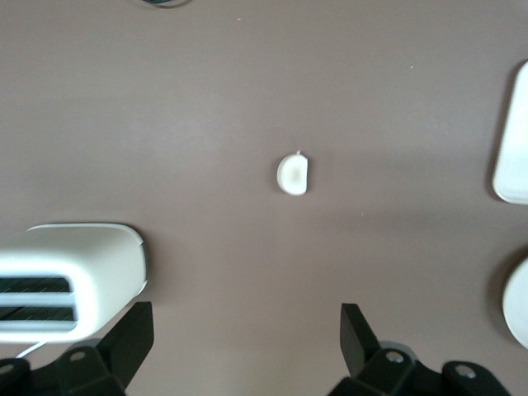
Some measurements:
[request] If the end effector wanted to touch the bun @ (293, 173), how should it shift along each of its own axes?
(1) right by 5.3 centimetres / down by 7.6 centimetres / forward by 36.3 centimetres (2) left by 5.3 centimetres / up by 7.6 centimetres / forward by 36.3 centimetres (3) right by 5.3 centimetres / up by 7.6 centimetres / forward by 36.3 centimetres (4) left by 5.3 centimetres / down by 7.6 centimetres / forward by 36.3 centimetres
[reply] 3
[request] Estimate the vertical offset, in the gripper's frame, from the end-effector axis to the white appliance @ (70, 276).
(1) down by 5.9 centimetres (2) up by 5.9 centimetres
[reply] 1
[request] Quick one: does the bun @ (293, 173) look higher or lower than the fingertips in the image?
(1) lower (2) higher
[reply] 2
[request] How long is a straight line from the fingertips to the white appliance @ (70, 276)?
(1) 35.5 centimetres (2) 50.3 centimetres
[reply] 1
